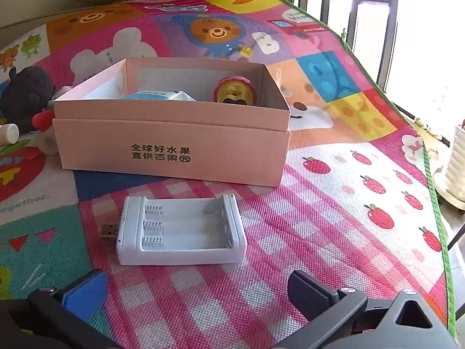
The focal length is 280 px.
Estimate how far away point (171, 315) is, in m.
0.141
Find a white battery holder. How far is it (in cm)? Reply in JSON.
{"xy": [181, 230], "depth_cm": 17.7}
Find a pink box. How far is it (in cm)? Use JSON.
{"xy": [174, 150], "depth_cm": 22.2}
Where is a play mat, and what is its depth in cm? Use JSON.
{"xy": [344, 184], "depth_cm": 24.4}
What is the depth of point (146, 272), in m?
0.163
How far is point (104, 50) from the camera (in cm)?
41.3
